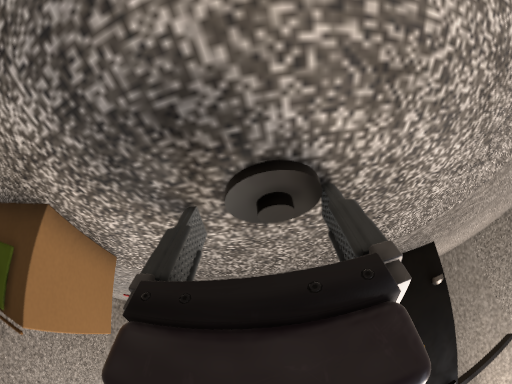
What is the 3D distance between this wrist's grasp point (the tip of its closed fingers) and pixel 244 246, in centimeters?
10.2

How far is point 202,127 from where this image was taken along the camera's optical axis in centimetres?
9.3

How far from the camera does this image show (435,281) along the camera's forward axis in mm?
403

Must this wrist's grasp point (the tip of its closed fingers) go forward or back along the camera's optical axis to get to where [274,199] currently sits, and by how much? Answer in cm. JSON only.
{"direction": "back", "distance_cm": 2.5}

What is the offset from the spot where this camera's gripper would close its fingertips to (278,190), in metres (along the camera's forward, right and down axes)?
(-0.023, 0.011, -0.016)

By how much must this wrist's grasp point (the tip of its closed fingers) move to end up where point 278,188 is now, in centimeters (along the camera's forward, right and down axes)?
(-2.5, 1.1, -1.7)

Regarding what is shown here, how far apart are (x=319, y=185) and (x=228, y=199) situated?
0.062 meters

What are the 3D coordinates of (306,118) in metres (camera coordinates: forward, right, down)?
(0.094, 0.025, -0.037)

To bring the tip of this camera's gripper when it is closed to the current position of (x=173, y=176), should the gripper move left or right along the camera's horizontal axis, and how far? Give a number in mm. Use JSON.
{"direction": "left", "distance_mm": 56}

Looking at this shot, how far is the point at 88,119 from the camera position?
0.244 feet

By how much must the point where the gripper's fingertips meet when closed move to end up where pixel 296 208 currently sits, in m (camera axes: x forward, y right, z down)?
(0.000, 0.028, -0.002)

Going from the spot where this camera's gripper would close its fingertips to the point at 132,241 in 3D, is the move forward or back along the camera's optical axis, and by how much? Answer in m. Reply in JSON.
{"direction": "forward", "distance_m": 0.056}

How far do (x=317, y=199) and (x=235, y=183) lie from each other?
0.208 ft

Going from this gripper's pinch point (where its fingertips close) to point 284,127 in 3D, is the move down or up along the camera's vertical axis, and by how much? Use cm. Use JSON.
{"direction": "up", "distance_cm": 4.8}

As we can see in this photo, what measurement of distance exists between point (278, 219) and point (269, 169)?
0.045 m

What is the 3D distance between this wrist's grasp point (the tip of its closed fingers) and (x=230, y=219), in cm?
3.6

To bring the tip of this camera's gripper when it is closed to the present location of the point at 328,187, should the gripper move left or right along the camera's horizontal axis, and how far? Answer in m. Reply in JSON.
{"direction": "right", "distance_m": 0.047}

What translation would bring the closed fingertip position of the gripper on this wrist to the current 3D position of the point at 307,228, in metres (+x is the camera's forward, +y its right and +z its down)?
(0.057, 0.052, 0.025)

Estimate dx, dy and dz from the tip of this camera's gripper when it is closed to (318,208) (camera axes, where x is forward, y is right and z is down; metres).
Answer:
(0.021, 0.053, 0.000)

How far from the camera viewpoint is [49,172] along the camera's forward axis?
96mm
